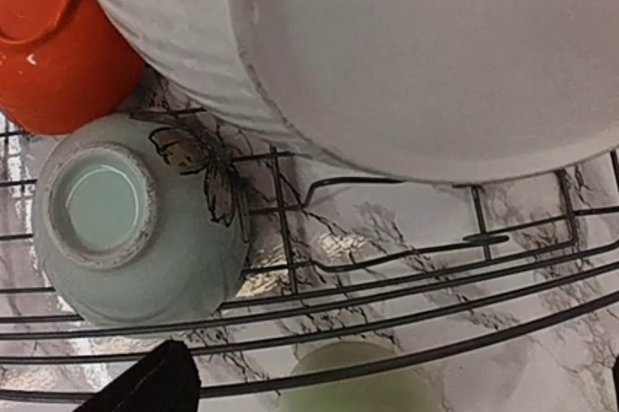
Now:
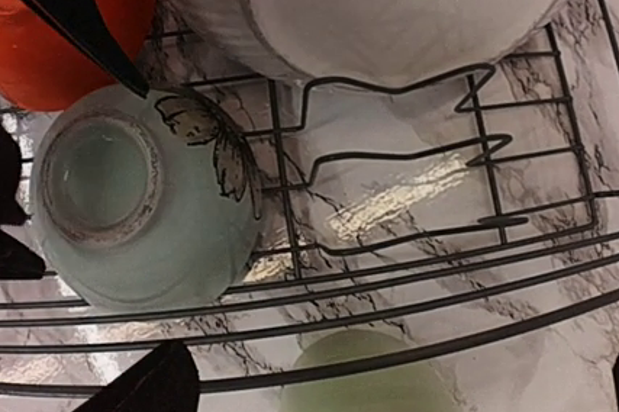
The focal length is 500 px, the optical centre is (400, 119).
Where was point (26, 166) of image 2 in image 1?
[30, 186]
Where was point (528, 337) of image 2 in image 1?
[511, 347]
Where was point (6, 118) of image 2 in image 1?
[11, 140]
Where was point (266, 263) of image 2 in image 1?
[263, 278]
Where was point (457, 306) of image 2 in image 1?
[443, 318]
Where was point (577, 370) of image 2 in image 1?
[560, 379]
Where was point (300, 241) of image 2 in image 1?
[296, 258]
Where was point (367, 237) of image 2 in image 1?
[359, 254]
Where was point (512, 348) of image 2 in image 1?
[497, 359]
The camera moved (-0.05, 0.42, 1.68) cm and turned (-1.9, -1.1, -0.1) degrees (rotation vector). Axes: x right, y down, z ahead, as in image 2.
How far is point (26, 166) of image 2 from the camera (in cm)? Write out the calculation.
In image 1: (30, 186)
Lens distortion: too large to triangulate
Depth by eye ~ 23.2 cm
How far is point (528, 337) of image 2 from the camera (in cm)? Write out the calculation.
In image 1: (511, 347)
Lens distortion: too large to triangulate
Depth by eye ~ 25.5 cm
